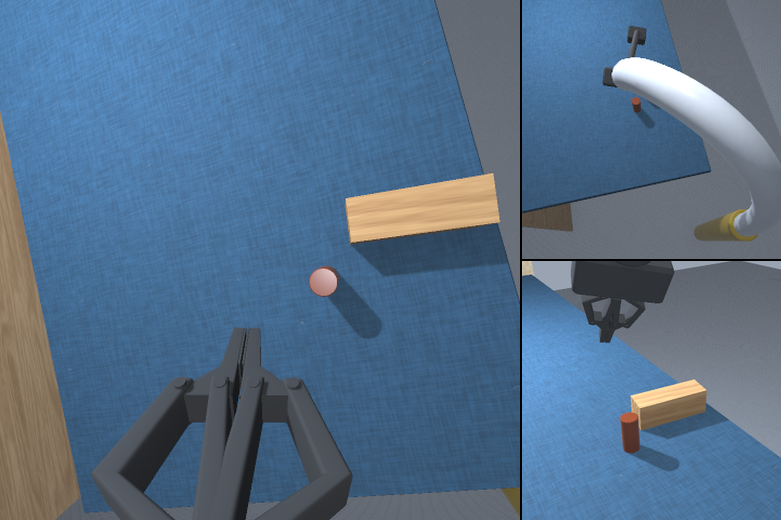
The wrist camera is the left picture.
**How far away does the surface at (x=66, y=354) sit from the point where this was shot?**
17.7 inches.

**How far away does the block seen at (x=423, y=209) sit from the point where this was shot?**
10.0 inches.

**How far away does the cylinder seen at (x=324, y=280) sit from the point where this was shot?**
10.6 inches.

